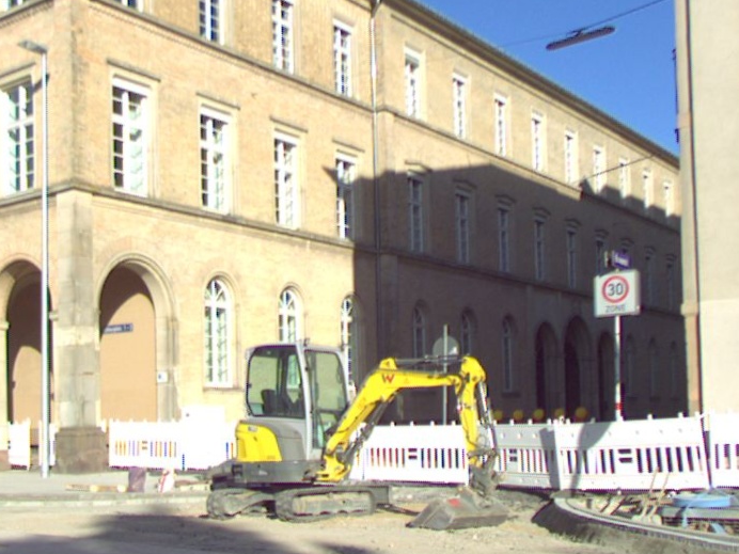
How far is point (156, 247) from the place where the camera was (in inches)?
946

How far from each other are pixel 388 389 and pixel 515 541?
2.87 m

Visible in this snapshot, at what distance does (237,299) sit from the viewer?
87.0ft

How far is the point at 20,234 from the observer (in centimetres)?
2275

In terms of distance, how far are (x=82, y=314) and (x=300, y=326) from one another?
835 cm

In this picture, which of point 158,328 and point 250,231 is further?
point 250,231

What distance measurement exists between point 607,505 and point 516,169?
2694 cm

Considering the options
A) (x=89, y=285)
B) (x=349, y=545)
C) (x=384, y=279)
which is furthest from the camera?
(x=384, y=279)

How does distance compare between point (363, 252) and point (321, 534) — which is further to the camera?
point (363, 252)

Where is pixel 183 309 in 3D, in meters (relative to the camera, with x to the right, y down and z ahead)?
(-4.38, 0.70, 24.70)

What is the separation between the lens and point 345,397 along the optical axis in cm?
1491

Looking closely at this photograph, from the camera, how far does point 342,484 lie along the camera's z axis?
1434 cm

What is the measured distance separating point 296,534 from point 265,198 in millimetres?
16370

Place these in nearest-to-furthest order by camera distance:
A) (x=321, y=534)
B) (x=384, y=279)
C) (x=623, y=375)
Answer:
(x=321, y=534), (x=384, y=279), (x=623, y=375)

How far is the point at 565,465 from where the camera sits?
15.8 metres

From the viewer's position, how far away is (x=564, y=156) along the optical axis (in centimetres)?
4573

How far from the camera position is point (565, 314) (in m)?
44.2

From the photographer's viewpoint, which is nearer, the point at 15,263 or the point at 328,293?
the point at 15,263

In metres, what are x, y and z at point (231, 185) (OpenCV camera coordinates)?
(-3.49, -2.23, 26.83)

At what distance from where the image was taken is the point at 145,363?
24753 mm

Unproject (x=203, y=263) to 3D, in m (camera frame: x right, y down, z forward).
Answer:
(-3.99, -0.33, 25.46)

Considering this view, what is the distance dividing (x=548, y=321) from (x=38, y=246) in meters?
24.7

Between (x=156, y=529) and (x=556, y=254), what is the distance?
32755 millimetres
